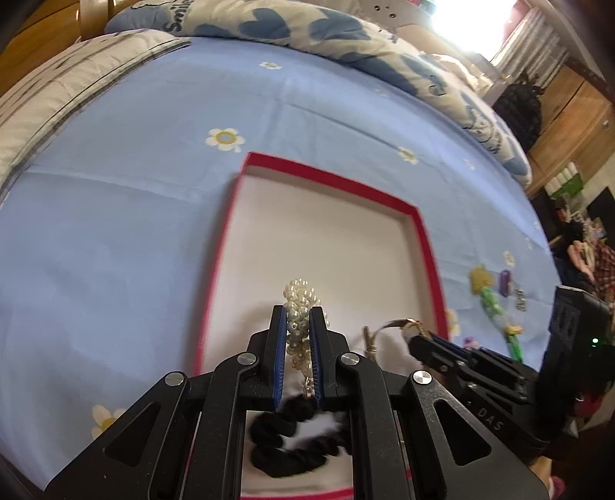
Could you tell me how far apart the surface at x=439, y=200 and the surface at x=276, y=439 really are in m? 0.401 m
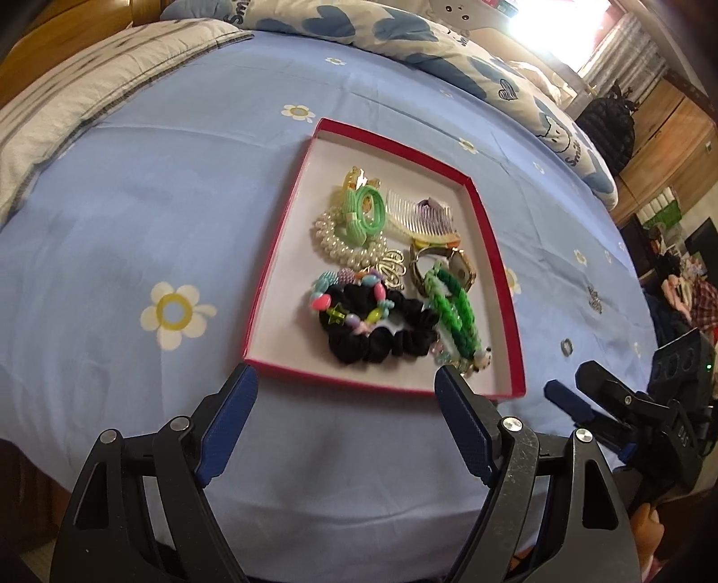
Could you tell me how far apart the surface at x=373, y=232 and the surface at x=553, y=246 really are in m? 0.383 m
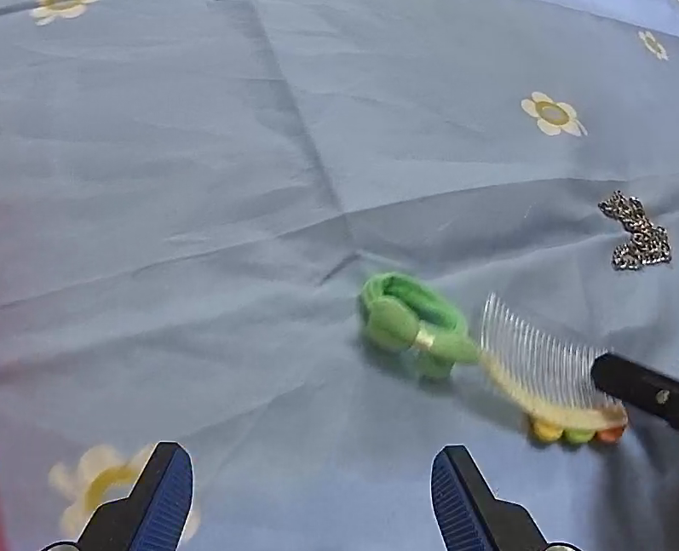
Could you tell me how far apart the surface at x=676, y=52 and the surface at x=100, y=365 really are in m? 0.679 m
